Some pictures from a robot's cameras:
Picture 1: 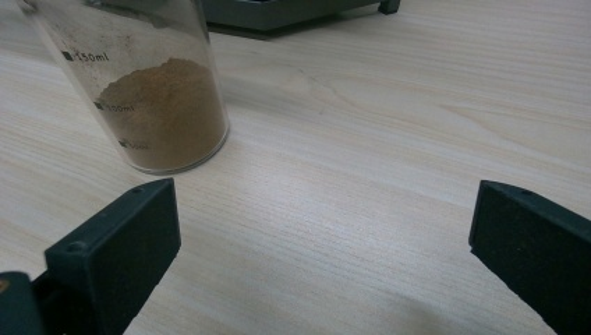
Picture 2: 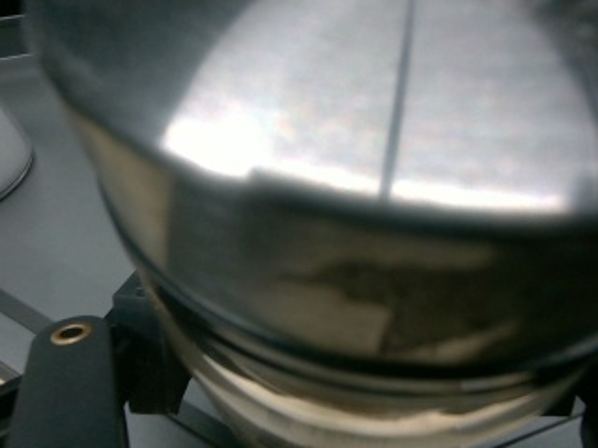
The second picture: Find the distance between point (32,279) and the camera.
16.3 centimeters
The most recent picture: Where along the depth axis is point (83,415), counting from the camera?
4.9 centimeters
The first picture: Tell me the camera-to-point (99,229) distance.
6.1 centimeters
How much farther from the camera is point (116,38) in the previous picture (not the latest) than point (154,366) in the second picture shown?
5.4 centimeters
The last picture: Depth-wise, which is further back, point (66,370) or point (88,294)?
point (88,294)
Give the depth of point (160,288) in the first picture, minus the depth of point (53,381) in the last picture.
8.6 centimeters
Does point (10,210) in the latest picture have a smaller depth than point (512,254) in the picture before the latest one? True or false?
false
